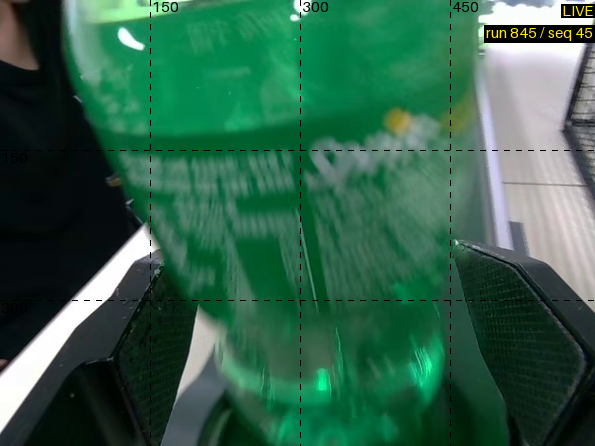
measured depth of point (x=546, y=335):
2.5 inches
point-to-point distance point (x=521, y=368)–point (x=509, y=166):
11.7 inches
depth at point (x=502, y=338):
3.0 inches
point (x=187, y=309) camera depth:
3.2 inches
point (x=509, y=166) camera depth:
12.5 inches
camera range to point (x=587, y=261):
8.8 inches
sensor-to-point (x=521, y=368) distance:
2.7 inches
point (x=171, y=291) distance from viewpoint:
3.0 inches
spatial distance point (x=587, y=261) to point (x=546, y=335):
8.3 inches
